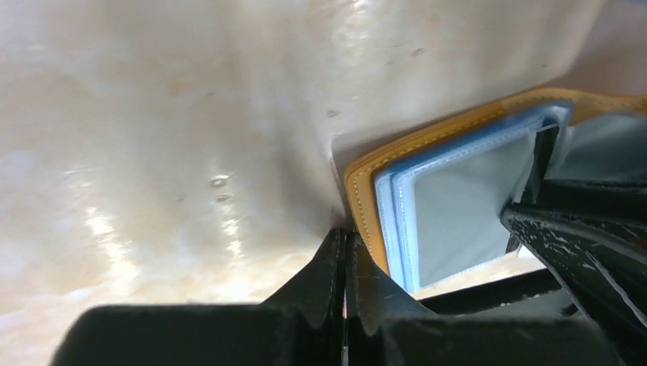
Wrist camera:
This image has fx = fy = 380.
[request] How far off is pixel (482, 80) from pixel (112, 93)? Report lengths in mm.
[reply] 102mm
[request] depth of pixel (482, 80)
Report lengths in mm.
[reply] 114mm
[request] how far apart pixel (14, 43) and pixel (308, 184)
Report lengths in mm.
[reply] 79mm
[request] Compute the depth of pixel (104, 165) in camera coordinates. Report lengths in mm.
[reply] 101mm
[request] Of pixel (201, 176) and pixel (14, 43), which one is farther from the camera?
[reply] pixel (201, 176)
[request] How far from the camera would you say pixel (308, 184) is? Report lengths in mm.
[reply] 125mm
